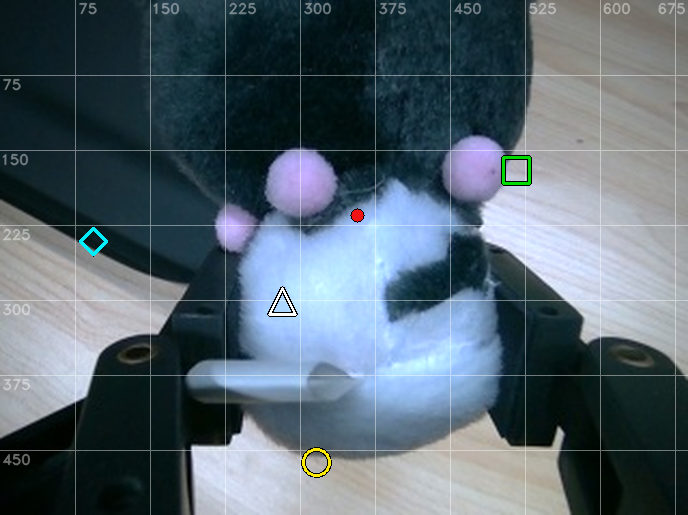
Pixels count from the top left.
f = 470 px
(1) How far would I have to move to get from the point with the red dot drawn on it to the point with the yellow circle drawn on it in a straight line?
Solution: 17.2 cm
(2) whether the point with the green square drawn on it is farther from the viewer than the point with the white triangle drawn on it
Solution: Yep
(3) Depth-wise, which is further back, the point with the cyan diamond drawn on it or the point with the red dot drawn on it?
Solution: The point with the cyan diamond drawn on it
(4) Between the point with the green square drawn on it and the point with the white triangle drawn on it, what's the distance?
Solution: 19.2 cm
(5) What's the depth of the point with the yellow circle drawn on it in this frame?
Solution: 21.5 cm
